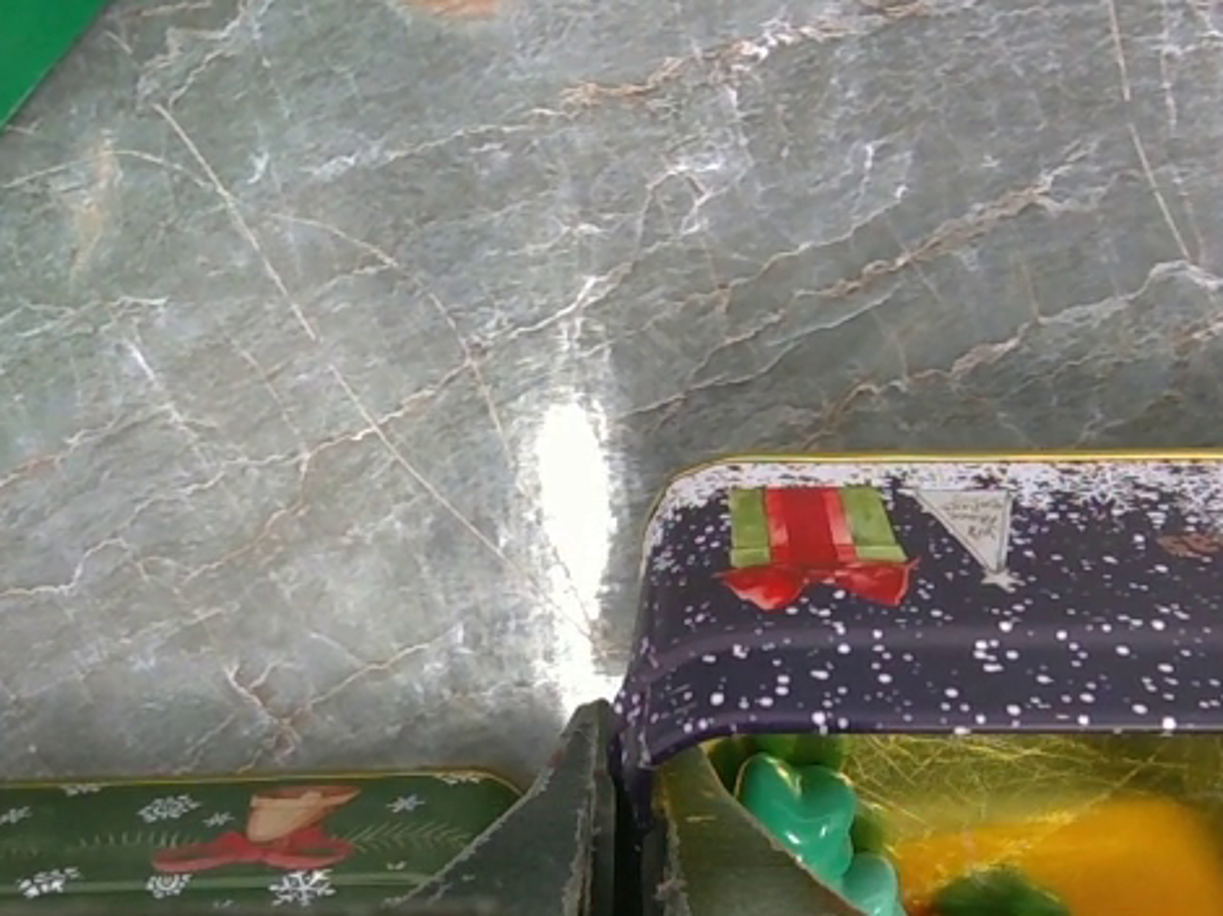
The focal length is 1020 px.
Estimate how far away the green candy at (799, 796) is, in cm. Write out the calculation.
True size ≈ 2.3 cm
Edge pixels: (757, 755), (853, 850)
Apparent size = √((853 − 757)² + (850 − 755)²) = 135 px
Distance from the camera = focal length × true size / apparent size = 1020 × 2.3 / 135 = 17.4 cm
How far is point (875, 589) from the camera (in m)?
0.11
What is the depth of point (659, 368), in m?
0.18
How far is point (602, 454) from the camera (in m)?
0.19
